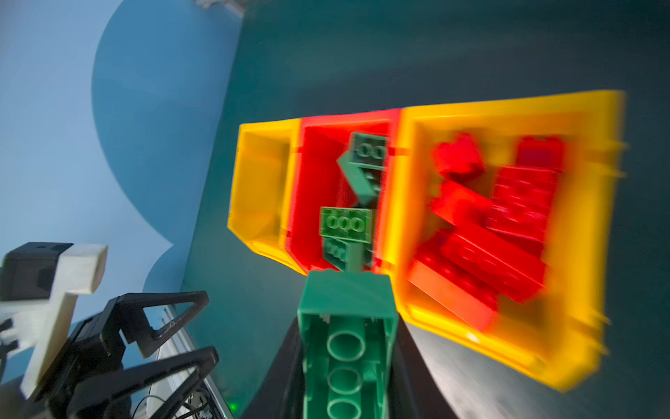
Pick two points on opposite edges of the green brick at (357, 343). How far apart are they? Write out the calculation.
Real span: about 2.9 cm
Edge pixels: (302, 343), (394, 343)
Span in pixels = 394 - 302 = 92 px
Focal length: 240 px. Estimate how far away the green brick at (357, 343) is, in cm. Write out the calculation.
Depth = focal length * real span / span in pixels = 240 * 2.9 / 92 = 7.6 cm
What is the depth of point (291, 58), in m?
0.398
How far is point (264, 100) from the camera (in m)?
0.435
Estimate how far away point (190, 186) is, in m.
0.550
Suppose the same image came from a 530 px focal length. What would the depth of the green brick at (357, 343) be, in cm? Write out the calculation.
Depth = focal length * real span / span in pixels = 530 * 2.9 / 92 = 16.7 cm
